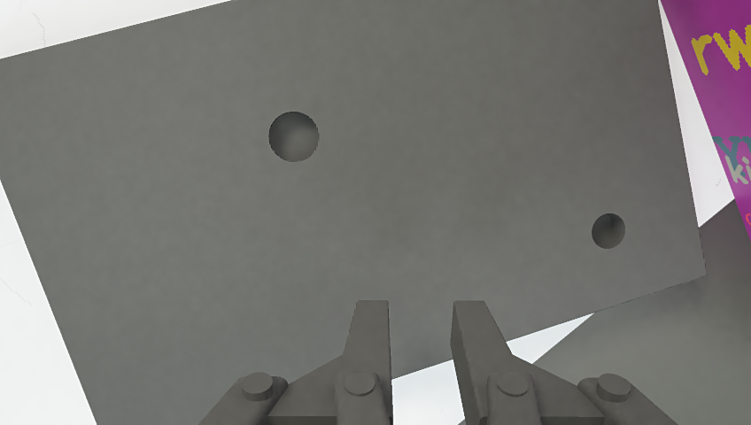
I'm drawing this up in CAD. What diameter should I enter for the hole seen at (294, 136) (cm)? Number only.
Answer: 1
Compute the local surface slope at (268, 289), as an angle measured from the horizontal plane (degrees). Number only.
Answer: 0
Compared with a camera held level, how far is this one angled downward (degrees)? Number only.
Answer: 79
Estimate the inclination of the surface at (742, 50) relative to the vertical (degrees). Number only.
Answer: 0
